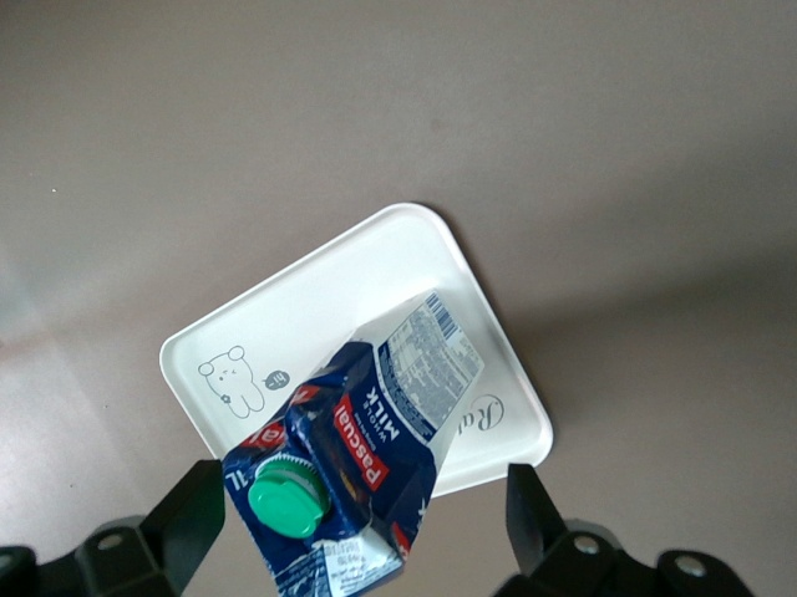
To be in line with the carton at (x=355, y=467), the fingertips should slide 1.0 centimetres left.
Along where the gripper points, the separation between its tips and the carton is 5.4 centimetres.
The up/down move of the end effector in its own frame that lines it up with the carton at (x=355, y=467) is 2.3 centimetres down.
